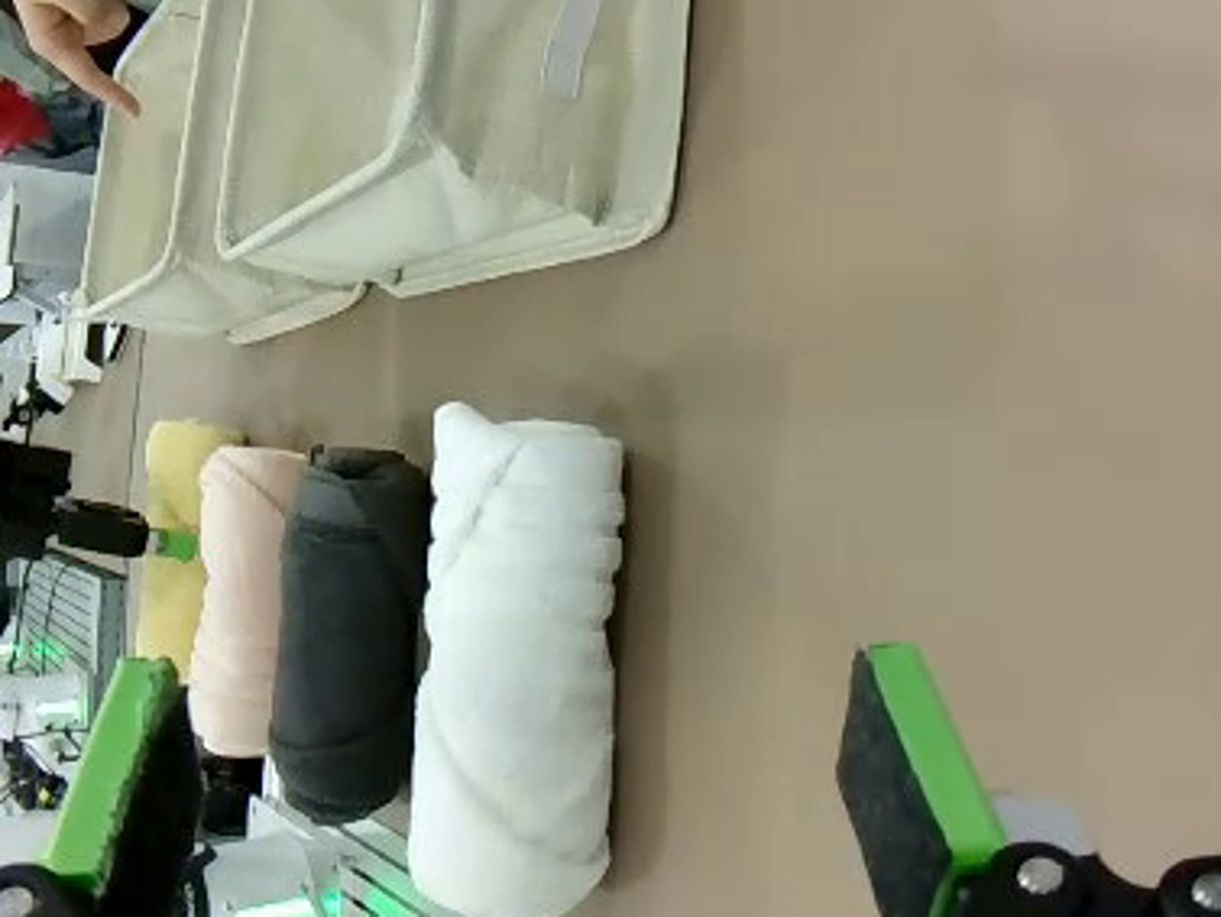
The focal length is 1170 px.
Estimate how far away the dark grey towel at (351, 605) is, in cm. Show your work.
Real span ≈ 21.0 cm
Edges: (336, 822), (362, 451)
Span in pixels = √((362 − 336)² + (822 − 451)²) = 372 px
Distance = focal length × real span ÷ span in pixels = 1170 × 21.0 ÷ 372 = 66.0 cm
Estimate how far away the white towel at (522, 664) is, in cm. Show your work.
Real span ≈ 7.4 cm
Edges: (431, 660), (609, 669)
Span in pixels = √((609 − 431)² + (669 − 660)²) = 178 px
Distance = focal length × real span ÷ span in pixels = 1170 × 7.4 ÷ 178 = 48.6 cm
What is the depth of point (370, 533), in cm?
61.2
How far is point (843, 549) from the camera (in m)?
0.40
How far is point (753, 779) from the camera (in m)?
0.42
